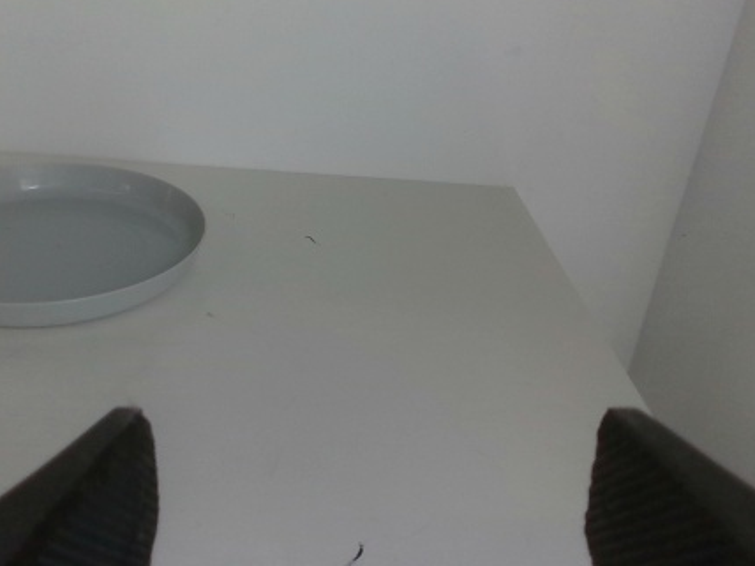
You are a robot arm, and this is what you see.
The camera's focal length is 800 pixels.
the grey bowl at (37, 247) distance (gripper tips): 42 centimeters.
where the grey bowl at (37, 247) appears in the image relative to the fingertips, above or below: Above.
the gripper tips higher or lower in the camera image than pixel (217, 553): Higher.
